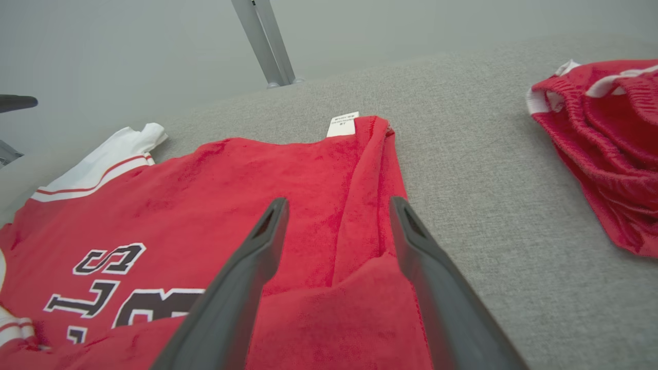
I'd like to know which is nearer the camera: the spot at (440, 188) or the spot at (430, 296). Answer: The spot at (430, 296).
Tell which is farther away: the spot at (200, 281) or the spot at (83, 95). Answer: The spot at (83, 95).
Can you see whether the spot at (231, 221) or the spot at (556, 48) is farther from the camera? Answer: The spot at (556, 48).
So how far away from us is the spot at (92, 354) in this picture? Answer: 136 millimetres.
